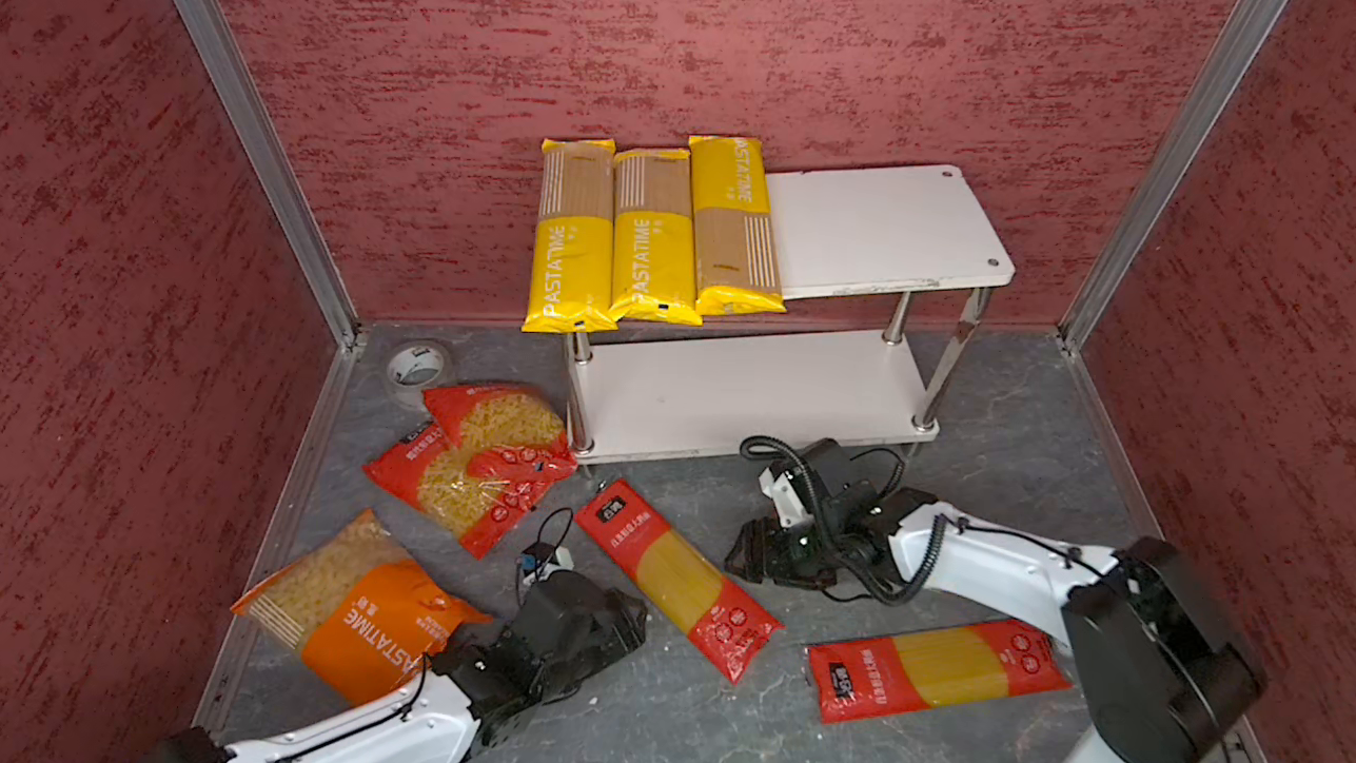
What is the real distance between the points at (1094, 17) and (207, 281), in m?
1.086
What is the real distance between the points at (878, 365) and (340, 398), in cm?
81.2
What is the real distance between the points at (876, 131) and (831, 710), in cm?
71.1
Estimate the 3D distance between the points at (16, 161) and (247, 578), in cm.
56.5
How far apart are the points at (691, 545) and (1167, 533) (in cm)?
66.3
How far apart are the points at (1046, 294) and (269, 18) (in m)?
1.150
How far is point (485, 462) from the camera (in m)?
0.931
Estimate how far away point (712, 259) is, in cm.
78.1
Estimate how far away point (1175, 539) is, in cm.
103.3
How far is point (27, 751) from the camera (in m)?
0.662
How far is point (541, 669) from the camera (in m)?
0.654
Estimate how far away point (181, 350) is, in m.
0.859
